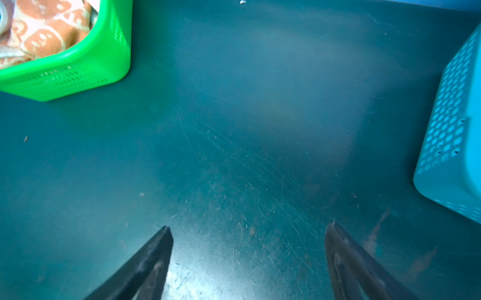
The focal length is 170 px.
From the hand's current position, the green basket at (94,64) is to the left.
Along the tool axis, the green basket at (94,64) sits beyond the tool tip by 22.5 cm.
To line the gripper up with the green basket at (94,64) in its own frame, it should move 22.6 cm left and 6.9 cm up.
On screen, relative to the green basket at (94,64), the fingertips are lower.
